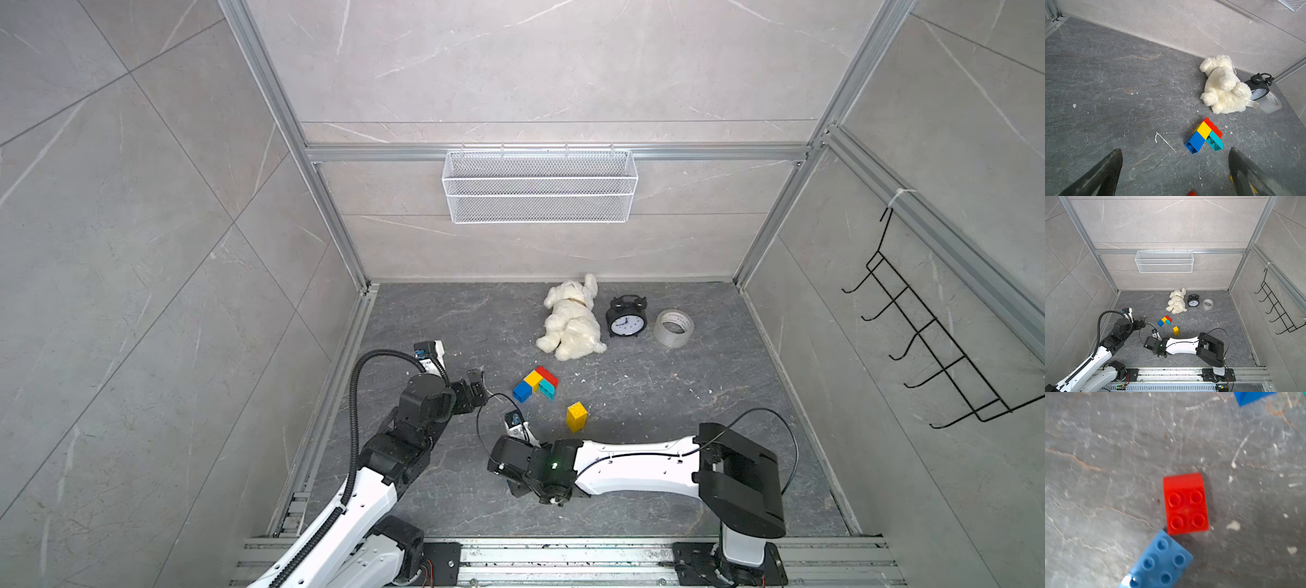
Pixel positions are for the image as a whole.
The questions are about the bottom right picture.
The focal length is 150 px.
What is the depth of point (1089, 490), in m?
0.138
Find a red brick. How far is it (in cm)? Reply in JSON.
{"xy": [1186, 503], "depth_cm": 11.3}
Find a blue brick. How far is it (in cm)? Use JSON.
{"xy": [1156, 576], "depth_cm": 10.8}
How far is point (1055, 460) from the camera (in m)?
0.142
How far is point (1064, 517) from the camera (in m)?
0.138
